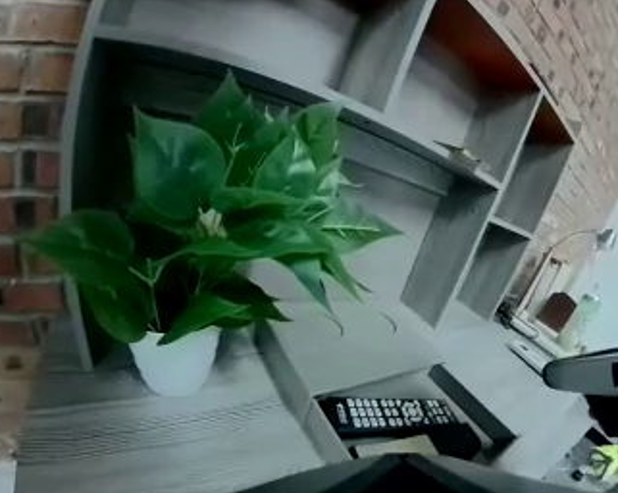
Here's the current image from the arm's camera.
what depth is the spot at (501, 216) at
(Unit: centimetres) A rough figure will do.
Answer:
71 centimetres
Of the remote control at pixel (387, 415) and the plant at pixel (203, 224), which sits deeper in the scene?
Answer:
the remote control
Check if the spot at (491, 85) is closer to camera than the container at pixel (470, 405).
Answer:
no
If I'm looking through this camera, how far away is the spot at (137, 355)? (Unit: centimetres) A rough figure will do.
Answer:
28 centimetres
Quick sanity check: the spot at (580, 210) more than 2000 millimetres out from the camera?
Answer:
no
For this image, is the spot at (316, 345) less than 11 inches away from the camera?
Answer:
no
